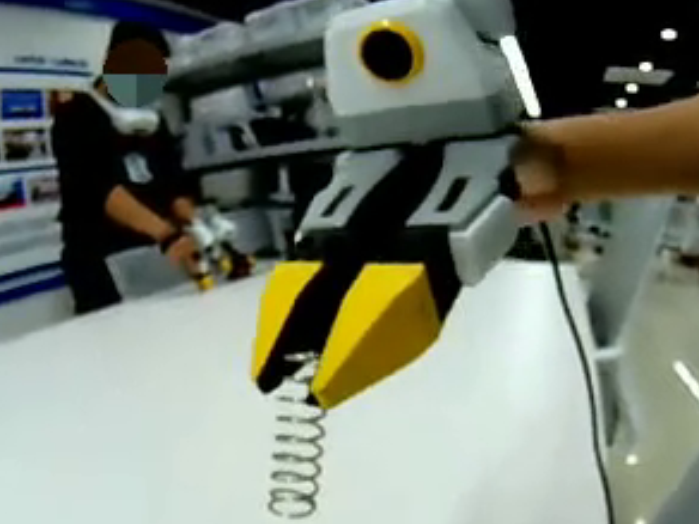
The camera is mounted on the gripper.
* **depth excess of the point at <58, 510> over the point at <678, 489>:** 9.9 centimeters
* **depth excess of the point at <281, 108> over the point at <231, 307>:** 252.0 centimeters
* **depth excess of the point at <192, 302> over the point at <44, 467>:** 80.7 centimeters
* **direct distance the point at <192, 302>–the point at <678, 489>:** 115.5 centimeters
* **estimated 3D distance, the point at <58, 510> to the point at <231, 307>:** 80.5 centimeters
